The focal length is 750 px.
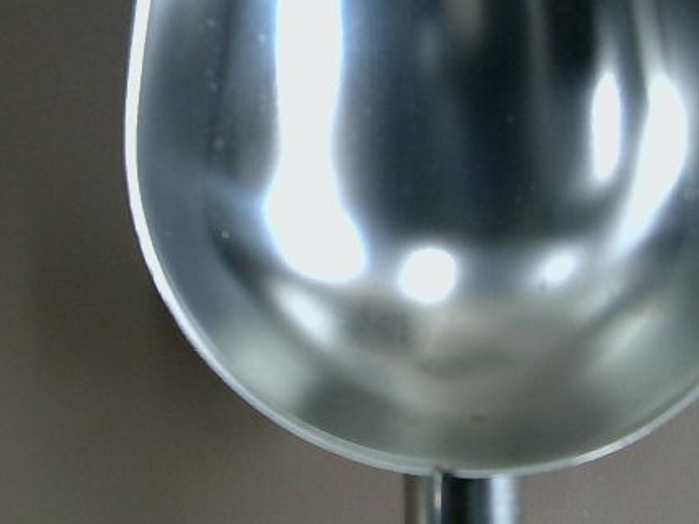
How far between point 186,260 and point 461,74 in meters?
0.05

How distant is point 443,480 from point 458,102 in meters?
0.06

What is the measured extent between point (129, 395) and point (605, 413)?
9.4cm

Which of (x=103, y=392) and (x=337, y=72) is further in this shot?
(x=103, y=392)

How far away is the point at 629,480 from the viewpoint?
162 mm

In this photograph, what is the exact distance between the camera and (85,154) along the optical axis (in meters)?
0.15

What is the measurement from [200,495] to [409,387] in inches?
2.73

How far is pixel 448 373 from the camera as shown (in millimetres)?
117

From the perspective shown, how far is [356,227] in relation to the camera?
0.404 ft

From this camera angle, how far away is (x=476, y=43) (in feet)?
0.41

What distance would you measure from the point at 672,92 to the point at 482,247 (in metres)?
0.04

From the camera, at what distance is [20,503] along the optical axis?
0.16 metres

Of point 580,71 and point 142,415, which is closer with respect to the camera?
point 580,71

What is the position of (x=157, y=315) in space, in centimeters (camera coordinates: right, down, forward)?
(-3.9, 1.1, 15.4)

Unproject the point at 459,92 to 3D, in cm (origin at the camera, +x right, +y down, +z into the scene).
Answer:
(1.8, -2.8, 12.4)

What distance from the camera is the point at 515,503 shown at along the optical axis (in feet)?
0.38

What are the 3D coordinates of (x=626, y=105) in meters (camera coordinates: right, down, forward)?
(0.045, -0.026, 0.124)

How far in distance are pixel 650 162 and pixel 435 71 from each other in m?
0.04

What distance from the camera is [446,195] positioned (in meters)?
0.12

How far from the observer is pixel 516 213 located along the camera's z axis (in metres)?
0.12
